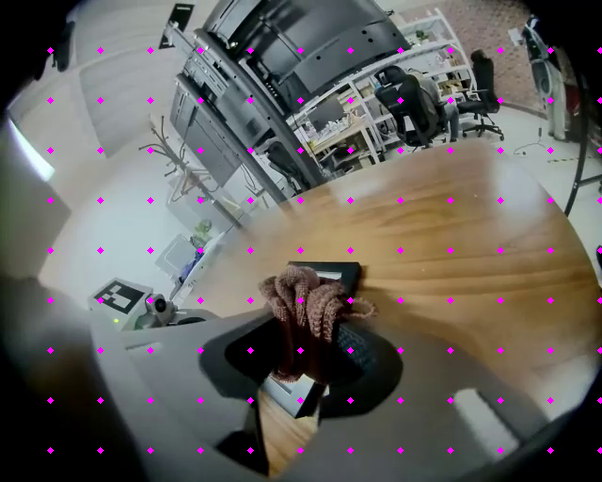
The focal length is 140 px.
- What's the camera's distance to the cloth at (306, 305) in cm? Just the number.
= 8.6
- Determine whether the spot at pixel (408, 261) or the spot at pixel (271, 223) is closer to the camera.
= spot at pixel (408, 261)
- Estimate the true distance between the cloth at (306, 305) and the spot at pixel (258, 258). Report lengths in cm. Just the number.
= 28.2
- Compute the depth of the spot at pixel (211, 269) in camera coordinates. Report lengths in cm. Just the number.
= 59.4
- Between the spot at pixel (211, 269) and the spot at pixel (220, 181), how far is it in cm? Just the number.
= 59.7
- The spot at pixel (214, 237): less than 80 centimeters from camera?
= Nope
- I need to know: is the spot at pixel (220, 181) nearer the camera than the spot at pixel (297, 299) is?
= Nope
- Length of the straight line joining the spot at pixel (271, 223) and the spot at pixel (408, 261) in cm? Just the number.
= 41.9
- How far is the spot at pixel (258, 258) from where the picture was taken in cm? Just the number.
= 34.5
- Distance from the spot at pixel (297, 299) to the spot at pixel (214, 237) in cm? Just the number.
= 123.5
